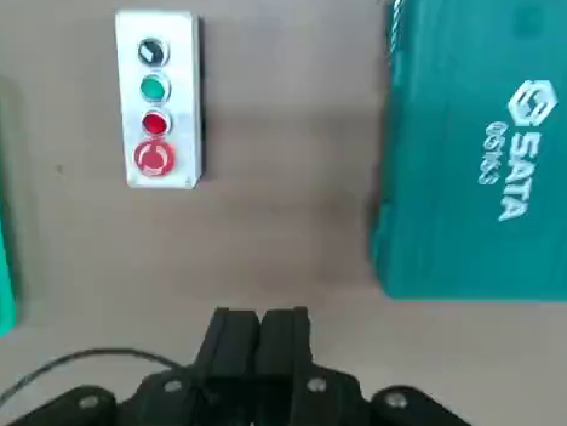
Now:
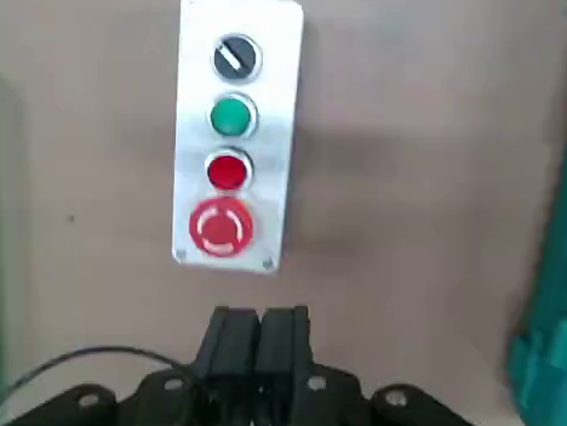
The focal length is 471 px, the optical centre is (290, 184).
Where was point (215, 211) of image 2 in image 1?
[149, 148]
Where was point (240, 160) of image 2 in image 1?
[161, 117]
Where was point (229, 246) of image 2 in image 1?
[159, 169]
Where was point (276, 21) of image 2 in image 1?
[175, 27]
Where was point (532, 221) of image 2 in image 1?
[372, 145]
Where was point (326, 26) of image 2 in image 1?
[217, 23]
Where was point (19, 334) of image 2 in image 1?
[32, 254]
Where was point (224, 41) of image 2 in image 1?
[144, 42]
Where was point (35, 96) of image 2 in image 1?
[27, 85]
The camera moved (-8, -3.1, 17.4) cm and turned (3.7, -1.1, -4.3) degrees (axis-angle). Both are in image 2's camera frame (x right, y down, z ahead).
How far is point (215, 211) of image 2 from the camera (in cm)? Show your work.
Match in image 1: (149, 148)
Lens distortion: small
With the camera's turn undone = (149, 148) rotated by (-3.7, 1.1, 4.3) degrees = (161, 169)
Shift in x = 161 − 215 = -54 px
Pixels from centre = 161 − 290 = -129 px
Depth = (focal length × move right − pixels from centre × move ahead) / shift = (471 × (-8) − (-129) × 17.4) / (-54) = (-3768 − (-2244.6)) / (-54) = -1523.4 / (-54) = 28.2 cm
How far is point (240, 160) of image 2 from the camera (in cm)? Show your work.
Match in image 1: (161, 117)
Lens distortion: small
With the camera's turn undone = (161, 117) rotated by (-3.7, 1.1, 4.3) degrees = (176, 139)
Shift in x = 176 − 240 = -64 px
Pixels from centre = 176 − 290 = -114 px
Depth = (focal length × move right − pixels from centre × move ahead) / shift = (471 × (-8) − (-114) × 17.4) / (-64) = (-3768 − (-1983.6)) / (-64) = -1784.4 / (-64) = 27.9 cm
